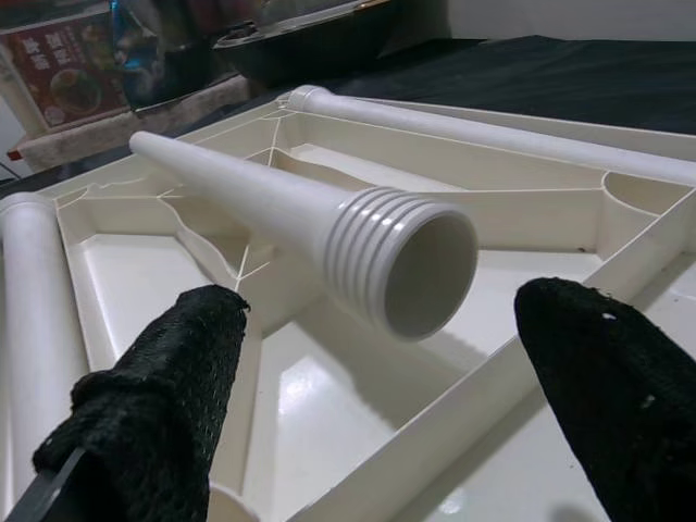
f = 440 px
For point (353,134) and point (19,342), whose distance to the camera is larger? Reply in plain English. Looks like point (353,134).
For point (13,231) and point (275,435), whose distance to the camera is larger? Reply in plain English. Looks like point (13,231).
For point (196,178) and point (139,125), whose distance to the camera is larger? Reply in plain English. Looks like point (139,125).
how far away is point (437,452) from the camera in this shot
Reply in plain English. That's 12.3 cm.
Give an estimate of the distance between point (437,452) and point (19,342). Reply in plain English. approx 17.9 cm
